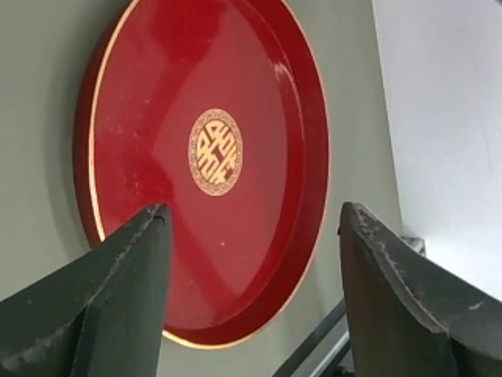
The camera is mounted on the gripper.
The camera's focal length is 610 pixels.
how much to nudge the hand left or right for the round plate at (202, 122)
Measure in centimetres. 4.2cm to the left, approximately.
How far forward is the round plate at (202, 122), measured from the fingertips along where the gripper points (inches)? 9.6in ahead.
